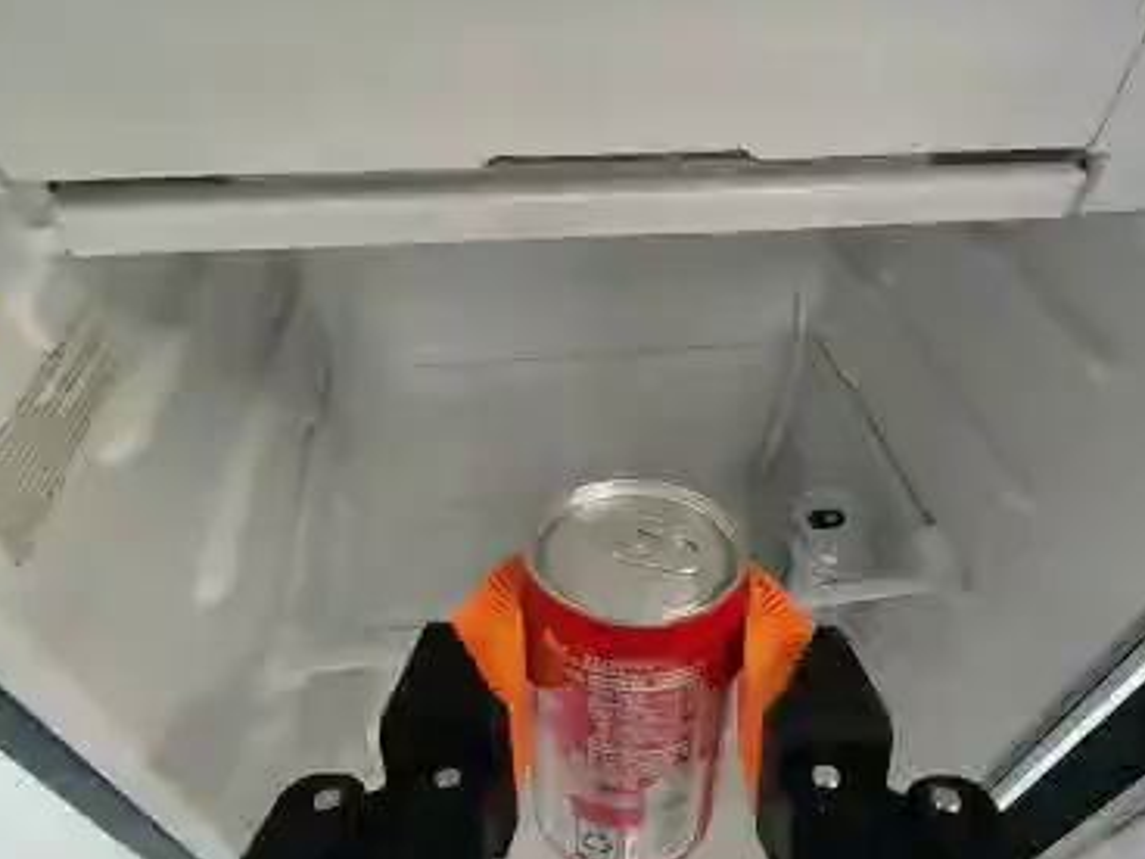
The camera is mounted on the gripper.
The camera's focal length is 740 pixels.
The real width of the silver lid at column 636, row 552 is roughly 2.0 inches.
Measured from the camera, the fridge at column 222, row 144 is 7.7 inches away.
